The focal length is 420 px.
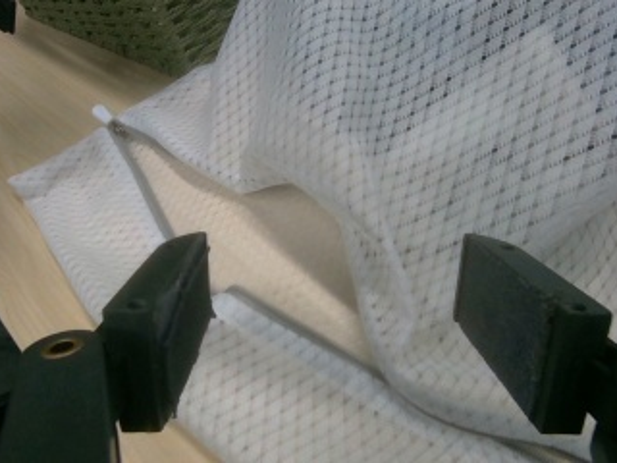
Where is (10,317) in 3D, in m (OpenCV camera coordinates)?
(-0.165, 0.047, 0.225)

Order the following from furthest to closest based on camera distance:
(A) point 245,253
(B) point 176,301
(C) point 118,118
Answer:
(C) point 118,118 → (A) point 245,253 → (B) point 176,301

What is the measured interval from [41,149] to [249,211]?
0.180 meters

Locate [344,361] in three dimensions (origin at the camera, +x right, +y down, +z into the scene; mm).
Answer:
(14, 53, 173)

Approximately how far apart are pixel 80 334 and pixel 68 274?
192mm

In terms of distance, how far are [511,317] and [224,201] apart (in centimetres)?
18.5

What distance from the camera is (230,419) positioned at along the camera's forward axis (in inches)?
6.88

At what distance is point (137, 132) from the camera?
282mm

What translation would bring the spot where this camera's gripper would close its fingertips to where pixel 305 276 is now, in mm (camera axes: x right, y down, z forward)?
(-7, 16, 92)

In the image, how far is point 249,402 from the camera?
0.175 m

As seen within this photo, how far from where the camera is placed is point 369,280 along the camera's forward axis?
7.47 inches

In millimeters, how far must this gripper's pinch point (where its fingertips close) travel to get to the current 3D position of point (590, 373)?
62

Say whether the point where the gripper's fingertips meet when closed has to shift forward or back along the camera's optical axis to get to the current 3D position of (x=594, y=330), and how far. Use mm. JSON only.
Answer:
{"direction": "back", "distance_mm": 44}

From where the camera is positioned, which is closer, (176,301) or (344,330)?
(176,301)

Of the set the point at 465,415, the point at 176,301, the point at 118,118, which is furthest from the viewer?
the point at 118,118

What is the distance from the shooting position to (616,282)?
0.177 metres

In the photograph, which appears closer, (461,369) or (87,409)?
(87,409)

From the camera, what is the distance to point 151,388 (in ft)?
0.222

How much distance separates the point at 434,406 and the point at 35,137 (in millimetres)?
321

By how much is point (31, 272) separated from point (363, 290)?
193 millimetres

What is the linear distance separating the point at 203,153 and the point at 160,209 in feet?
0.147

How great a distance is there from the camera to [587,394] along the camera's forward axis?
71mm

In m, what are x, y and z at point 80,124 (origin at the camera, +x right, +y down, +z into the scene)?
(-0.170, -0.080, 0.305)

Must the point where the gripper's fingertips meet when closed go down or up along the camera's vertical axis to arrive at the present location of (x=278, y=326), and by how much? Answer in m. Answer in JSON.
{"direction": "down", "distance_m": 0.036}

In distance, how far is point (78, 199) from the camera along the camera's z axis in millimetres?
260

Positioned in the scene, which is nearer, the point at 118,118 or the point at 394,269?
the point at 394,269

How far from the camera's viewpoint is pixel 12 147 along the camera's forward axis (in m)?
0.304
